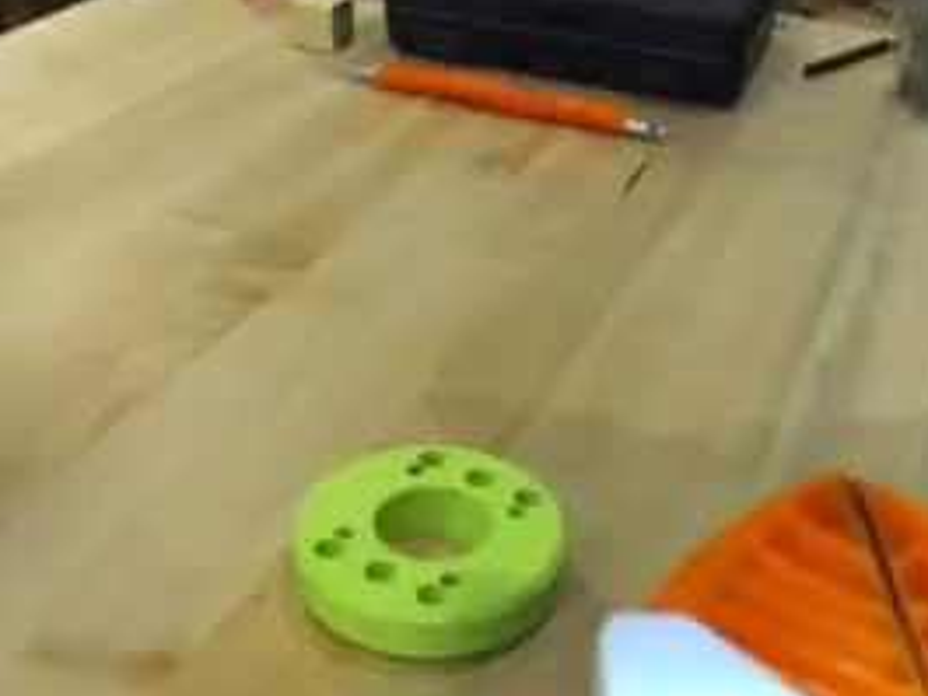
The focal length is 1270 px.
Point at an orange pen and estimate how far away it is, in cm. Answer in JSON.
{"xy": [411, 78], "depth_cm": 76.7}
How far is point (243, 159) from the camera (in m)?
0.680
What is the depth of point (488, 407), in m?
0.503
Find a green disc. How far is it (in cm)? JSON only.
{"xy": [428, 526], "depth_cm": 42.7}
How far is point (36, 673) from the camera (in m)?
0.375
